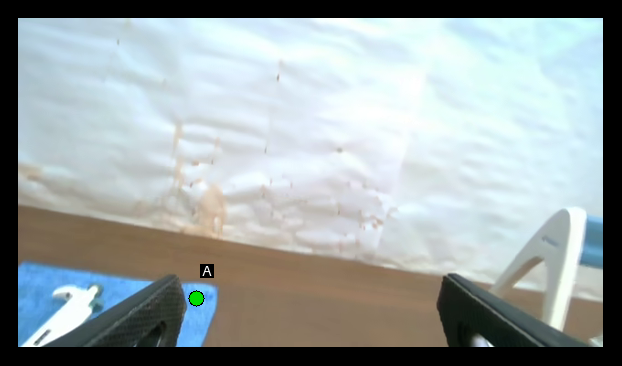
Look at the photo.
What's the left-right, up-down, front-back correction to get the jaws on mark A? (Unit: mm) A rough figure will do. Left 182 millimetres, then down 289 millimetres, then forward 245 millimetres
